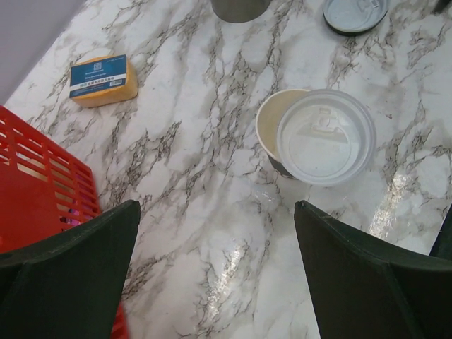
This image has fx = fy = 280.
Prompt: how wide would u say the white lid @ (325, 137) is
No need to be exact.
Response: About 9 cm across.

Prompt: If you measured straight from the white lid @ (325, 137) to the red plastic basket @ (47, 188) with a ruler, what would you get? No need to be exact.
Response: Straight line: 30 cm.

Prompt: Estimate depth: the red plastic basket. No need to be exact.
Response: Roughly 30 cm from the viewpoint.

